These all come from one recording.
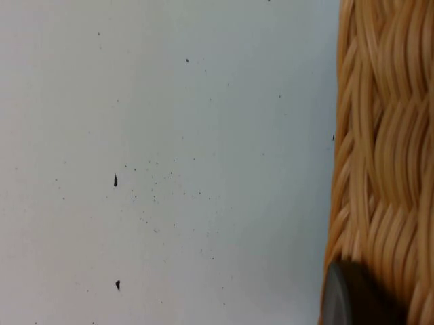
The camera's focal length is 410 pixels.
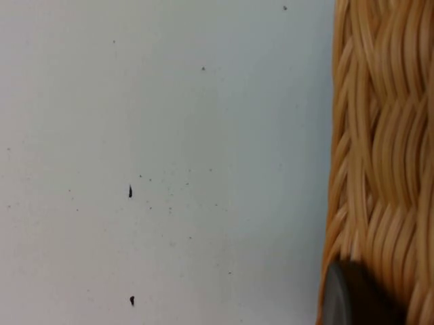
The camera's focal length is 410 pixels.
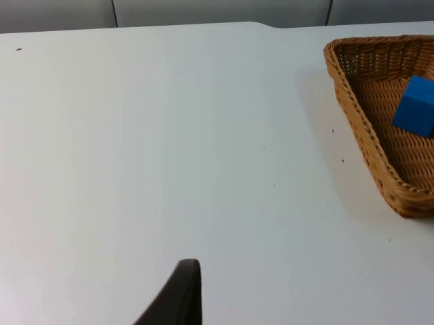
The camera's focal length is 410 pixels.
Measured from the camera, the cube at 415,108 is 52.1 centimetres away.
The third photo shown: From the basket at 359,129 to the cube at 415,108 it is 8.3 centimetres.
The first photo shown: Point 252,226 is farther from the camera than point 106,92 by 4.9 centimetres.
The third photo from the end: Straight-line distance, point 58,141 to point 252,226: 12.5 centimetres.
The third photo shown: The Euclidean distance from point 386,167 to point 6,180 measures 43.4 centimetres.
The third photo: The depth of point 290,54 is 68.8 centimetres.
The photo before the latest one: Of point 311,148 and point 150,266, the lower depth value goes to point 150,266.
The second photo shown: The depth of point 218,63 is 21.9 centimetres.
